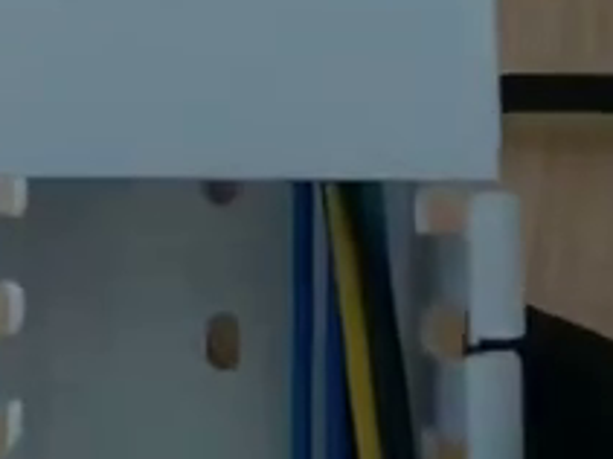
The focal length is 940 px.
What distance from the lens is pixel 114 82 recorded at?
8.1 cm

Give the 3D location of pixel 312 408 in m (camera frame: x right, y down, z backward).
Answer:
(0.000, 0.021, -0.112)

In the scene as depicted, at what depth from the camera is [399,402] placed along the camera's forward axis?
10.5cm

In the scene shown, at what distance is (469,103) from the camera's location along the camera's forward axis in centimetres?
8.5

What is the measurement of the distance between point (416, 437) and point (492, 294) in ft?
0.07

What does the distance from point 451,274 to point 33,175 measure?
1.57 inches

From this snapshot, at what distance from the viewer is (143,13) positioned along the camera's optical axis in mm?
81

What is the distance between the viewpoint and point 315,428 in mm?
112

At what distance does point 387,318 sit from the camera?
0.345 feet

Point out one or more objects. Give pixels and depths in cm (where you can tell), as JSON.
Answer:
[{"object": "cables", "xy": [347, 419]}, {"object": "channel", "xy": [210, 393], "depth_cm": 11.5}]

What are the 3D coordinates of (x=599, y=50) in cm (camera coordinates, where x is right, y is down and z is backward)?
(4.0, -2.5, -13.8)

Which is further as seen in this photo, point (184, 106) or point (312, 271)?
point (312, 271)

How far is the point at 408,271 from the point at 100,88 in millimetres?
39

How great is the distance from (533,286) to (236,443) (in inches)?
1.85

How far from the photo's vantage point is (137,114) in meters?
0.08

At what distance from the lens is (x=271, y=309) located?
11.7cm
